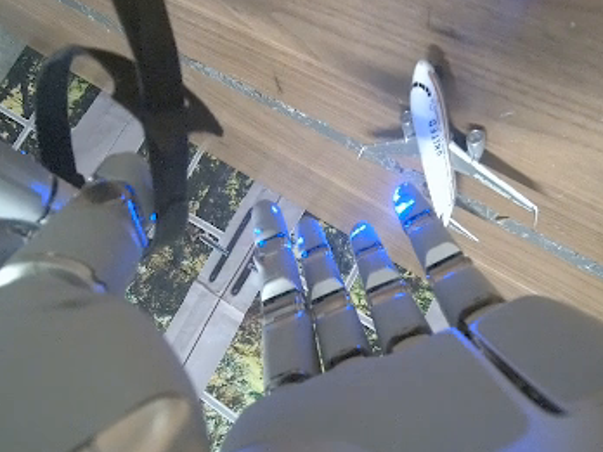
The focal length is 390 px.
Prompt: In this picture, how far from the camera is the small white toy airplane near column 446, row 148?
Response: 8.3 inches

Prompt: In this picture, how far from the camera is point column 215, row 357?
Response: 21.9 inches

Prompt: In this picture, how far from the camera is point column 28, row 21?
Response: 26.0 inches

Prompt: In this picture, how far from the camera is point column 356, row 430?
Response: 2.5 inches

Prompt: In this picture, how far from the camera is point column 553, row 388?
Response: 2.2 inches

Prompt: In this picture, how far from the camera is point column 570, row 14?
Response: 5.3 inches

